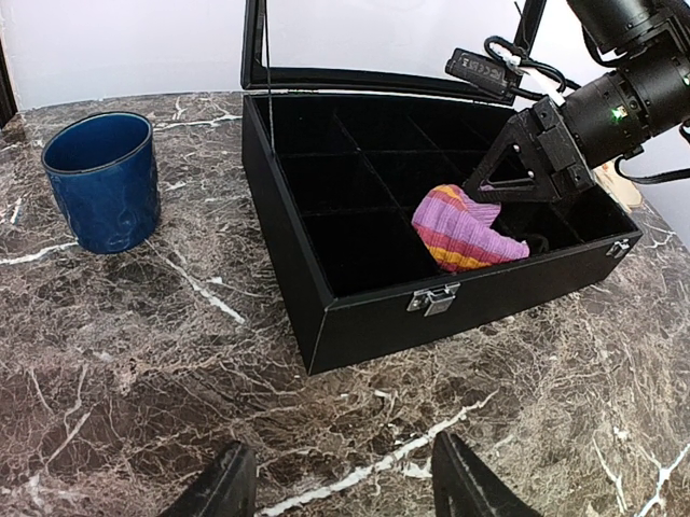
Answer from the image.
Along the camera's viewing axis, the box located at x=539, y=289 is 26.5 cm out.
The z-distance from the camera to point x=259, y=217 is 30.7 cm.
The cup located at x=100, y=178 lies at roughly 20.5 cm from the camera.
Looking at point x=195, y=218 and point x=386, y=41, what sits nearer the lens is point x=195, y=218.
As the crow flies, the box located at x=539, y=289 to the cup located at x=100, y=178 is 33.1 cm.
